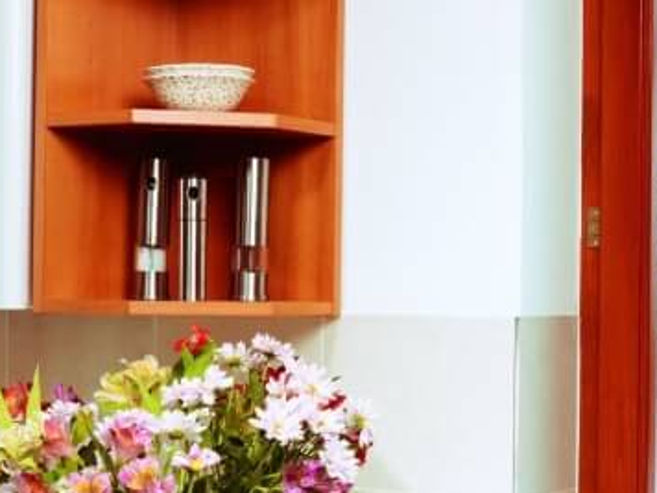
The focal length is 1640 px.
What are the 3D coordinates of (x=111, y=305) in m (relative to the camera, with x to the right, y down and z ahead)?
(-0.29, 0.08, 2.18)

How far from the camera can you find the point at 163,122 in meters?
2.13

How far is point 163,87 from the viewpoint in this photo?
2.21 metres

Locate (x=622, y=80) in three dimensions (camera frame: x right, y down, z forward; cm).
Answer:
(41, -23, 230)

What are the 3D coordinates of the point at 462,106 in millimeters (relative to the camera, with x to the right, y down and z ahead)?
(180, -188, 2215)

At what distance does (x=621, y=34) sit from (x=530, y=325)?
44cm

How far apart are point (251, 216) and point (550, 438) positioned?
0.51 meters

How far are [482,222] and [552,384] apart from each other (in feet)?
0.81

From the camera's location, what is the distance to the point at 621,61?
2.30 meters

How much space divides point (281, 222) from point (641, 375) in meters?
0.55

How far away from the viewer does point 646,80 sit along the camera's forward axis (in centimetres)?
228

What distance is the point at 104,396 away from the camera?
1895 millimetres

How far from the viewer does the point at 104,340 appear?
2.53m

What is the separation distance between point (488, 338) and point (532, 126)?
0.29m

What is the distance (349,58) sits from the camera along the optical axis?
91.0 inches

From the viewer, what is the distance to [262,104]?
93.8 inches

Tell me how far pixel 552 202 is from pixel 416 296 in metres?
0.23

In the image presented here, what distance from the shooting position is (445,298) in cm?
222
